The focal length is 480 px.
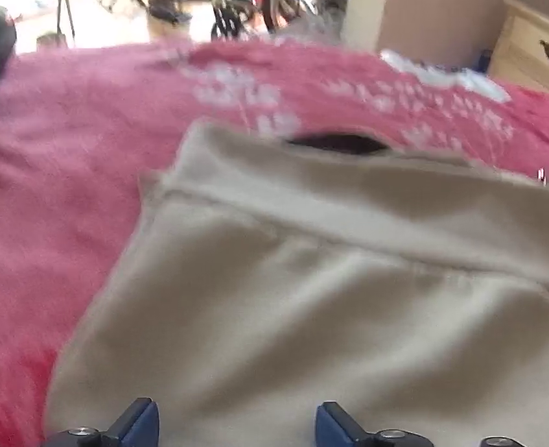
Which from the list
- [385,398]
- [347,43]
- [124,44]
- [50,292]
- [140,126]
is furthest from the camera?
[347,43]

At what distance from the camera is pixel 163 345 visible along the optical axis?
6.48 inches

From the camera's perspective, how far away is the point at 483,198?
28.6 cm

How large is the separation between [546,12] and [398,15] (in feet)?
1.929

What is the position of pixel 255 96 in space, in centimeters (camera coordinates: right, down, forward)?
(-1.5, -10.3, 38.7)

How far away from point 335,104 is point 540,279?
0.751 ft

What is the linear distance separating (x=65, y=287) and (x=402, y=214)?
18.5cm

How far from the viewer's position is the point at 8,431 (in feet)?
0.497

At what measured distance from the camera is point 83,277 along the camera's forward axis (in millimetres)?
220

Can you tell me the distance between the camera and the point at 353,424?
0.395 feet

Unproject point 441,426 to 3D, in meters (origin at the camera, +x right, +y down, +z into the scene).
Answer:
(0.066, 0.076, 0.169)

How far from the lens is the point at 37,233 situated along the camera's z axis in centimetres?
23.6

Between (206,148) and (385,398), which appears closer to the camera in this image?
(385,398)

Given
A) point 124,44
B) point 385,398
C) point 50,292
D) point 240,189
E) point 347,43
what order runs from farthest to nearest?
1. point 347,43
2. point 124,44
3. point 240,189
4. point 50,292
5. point 385,398

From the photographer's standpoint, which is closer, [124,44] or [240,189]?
[240,189]

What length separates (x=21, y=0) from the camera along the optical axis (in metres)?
2.108

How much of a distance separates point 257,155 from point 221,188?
0.051 m

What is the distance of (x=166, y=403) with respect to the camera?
148 millimetres

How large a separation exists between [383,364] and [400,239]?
8.4 cm

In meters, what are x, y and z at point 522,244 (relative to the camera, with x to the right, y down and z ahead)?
(0.151, 0.008, 0.269)

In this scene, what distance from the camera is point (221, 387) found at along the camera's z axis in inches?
6.30

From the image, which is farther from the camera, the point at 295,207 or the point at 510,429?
the point at 295,207

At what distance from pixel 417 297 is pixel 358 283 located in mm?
31
